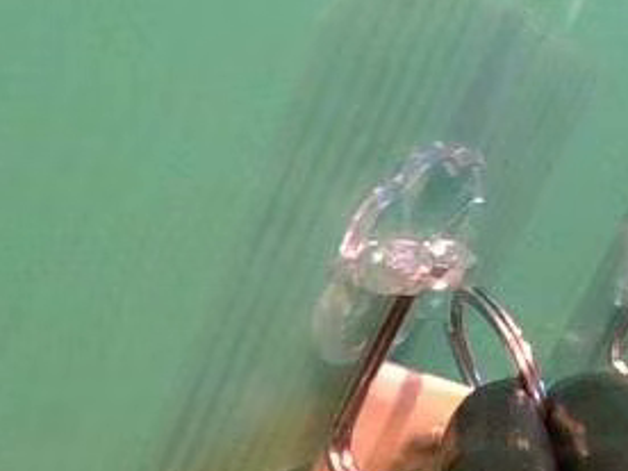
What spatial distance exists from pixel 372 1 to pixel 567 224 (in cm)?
7.0

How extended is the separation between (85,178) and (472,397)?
4.7 cm

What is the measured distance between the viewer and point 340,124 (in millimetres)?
88

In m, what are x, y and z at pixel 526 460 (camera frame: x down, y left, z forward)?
(0.020, -0.019, 0.079)

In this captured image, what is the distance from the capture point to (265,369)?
0.098m

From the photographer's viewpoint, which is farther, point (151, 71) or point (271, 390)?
point (271, 390)

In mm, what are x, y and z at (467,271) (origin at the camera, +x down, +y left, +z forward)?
(5, -20, 119)

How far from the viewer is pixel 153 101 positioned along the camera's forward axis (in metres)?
0.071

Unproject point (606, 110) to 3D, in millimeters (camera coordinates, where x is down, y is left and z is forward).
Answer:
(-18, -41, 129)

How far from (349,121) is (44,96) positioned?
0.032m

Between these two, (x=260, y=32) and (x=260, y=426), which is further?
(x=260, y=426)

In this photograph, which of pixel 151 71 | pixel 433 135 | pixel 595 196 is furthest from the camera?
pixel 595 196

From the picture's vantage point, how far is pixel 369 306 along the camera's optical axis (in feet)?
0.354

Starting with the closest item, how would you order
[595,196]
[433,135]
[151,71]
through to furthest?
1. [151,71]
2. [433,135]
3. [595,196]

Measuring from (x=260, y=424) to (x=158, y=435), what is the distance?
0.050 ft

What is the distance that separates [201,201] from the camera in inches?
3.12

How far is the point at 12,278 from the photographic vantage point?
6.9 centimetres

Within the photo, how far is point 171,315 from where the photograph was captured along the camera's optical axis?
84 mm

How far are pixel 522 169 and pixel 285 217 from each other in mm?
43

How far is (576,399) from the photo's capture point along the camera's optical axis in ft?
0.307

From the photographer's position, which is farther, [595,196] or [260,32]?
[595,196]

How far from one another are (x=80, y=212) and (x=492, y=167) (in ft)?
0.186

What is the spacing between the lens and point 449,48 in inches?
3.71
